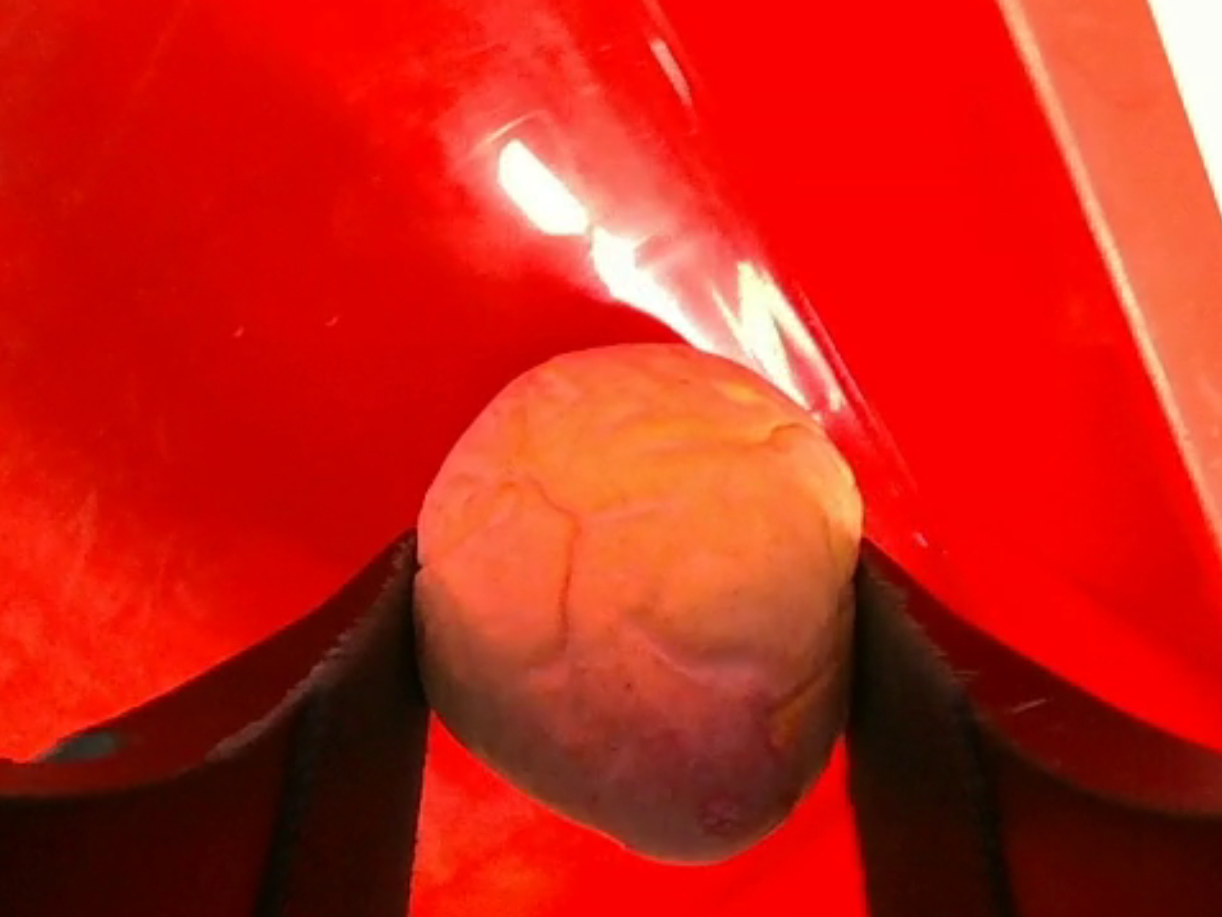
<question>Give your best guess for how wide the orange-pink peach is.</question>
<answer>55 mm</answer>
